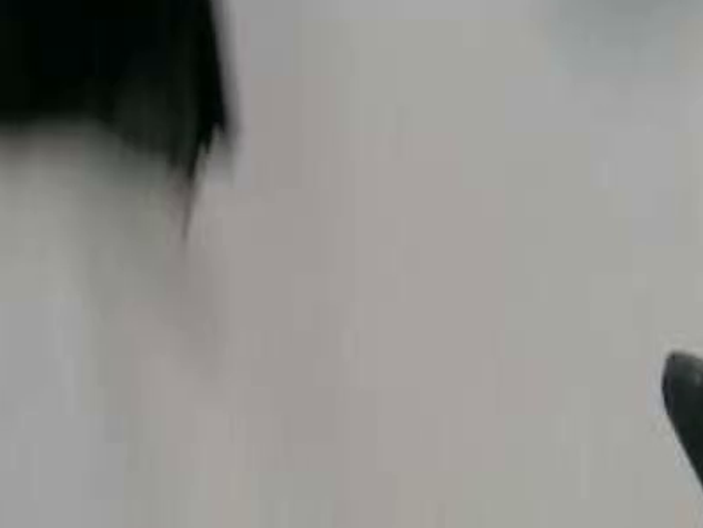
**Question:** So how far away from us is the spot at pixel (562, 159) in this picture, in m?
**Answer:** ~0.436 metres

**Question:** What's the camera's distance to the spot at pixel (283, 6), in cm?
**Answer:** ~40.3 centimetres

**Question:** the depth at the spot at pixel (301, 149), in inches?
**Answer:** ~16.8 inches

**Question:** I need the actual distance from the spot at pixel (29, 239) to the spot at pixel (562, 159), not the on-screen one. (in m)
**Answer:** ~0.270 metres

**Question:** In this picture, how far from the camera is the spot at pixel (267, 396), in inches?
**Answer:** ~18.4 inches

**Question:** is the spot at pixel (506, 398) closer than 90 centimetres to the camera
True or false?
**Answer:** true

